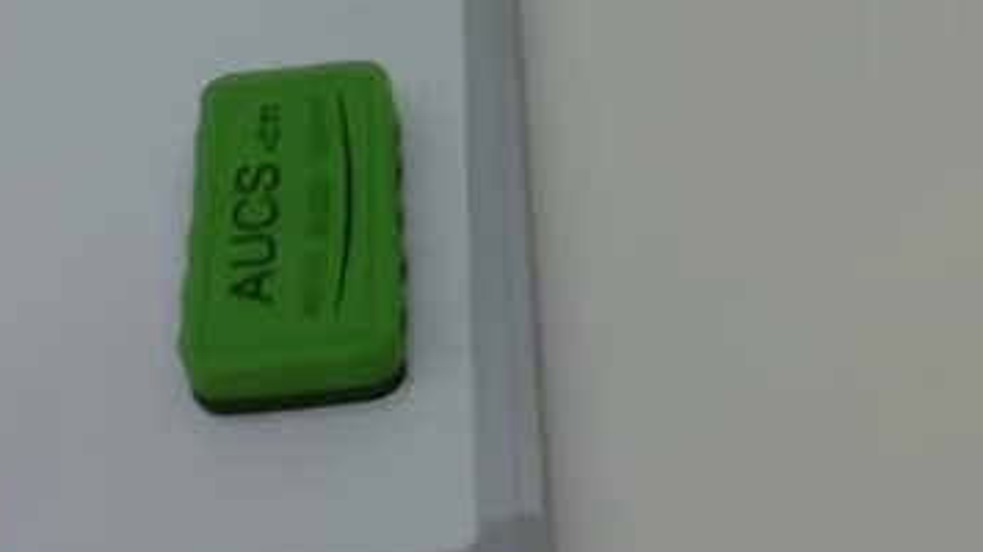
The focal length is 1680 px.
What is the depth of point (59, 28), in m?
0.55
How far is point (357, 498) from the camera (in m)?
0.42
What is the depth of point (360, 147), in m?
0.48
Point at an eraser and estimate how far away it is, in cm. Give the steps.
Pixel: (299, 235)
Opposite edges: (189, 237), (404, 237)
Size in pixels = 404 - 189 = 215 px
True size ≈ 5.9 cm
Distance = focal length * true size / size in pixels = 1680 * 5.9 / 215 = 46.1 cm
